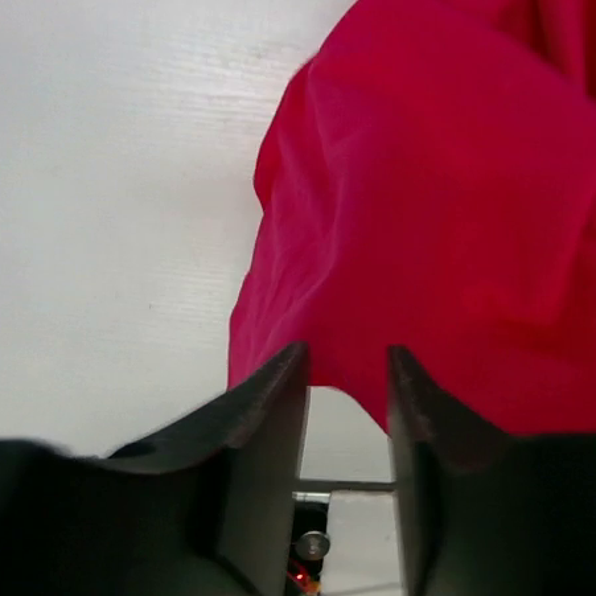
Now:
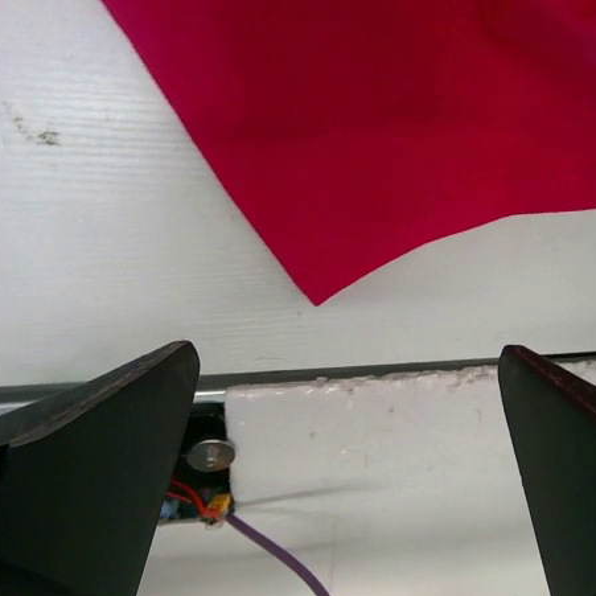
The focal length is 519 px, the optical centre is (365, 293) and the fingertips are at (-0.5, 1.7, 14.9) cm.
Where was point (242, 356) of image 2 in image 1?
[347, 467]
